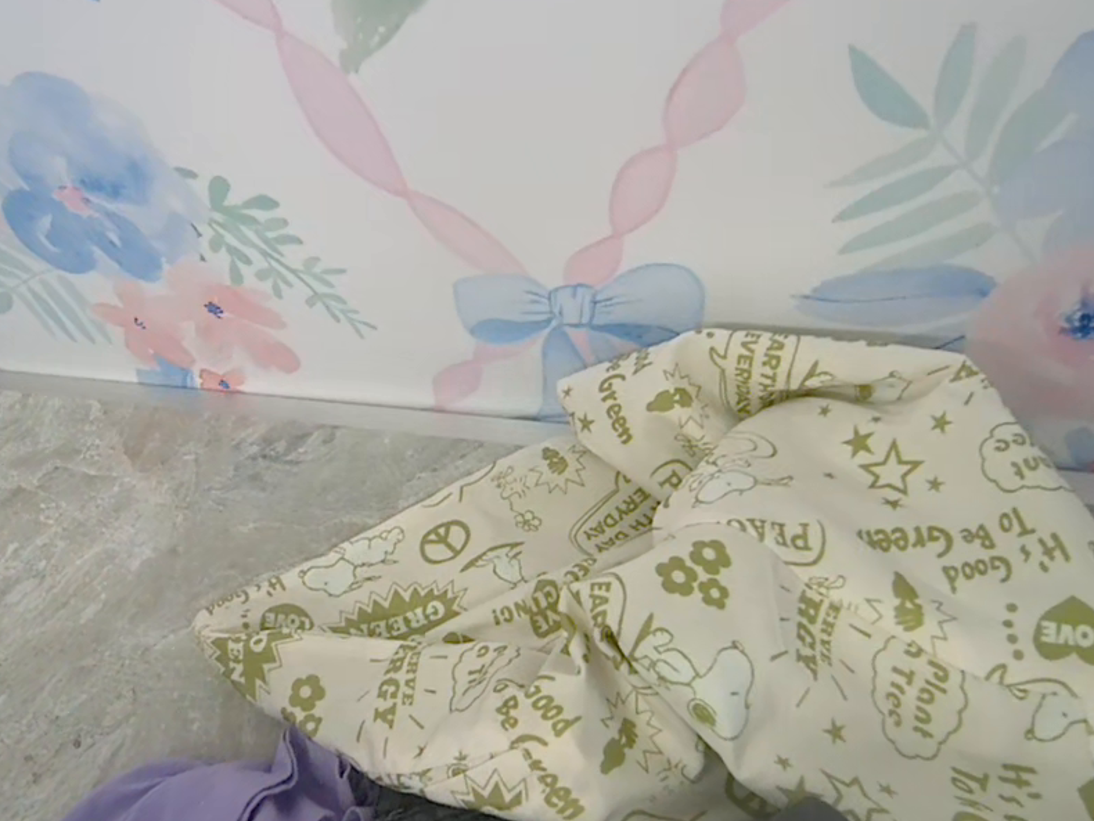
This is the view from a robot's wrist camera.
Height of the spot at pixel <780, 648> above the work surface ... 0.105 m
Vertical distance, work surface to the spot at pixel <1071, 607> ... 0.095 m
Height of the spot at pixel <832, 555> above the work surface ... 0.095 m
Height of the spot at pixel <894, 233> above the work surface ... 0.127 m
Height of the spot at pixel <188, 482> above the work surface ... 0.000 m
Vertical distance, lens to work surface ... 0.449 m
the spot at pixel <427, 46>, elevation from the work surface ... 0.218 m
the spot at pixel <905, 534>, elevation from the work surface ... 0.084 m
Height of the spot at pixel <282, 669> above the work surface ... 0.046 m
